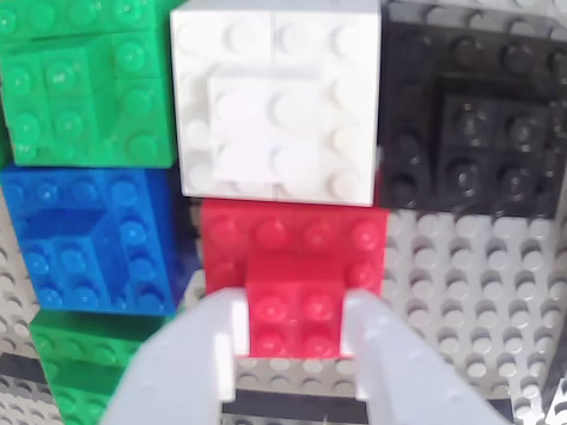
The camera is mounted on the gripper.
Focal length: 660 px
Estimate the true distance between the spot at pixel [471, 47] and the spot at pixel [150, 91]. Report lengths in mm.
My estimate is 51 millimetres.
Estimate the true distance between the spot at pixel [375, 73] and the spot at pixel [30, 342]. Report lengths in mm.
My estimate is 130 millimetres.
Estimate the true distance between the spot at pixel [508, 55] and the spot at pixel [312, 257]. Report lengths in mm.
My estimate is 50 millimetres.
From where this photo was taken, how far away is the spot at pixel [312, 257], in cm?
The camera is 11.7 centimetres from the spot at pixel [312, 257].
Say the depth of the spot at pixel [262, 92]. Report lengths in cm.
9.6 centimetres.
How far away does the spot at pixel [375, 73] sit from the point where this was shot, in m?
The depth is 0.095 metres.
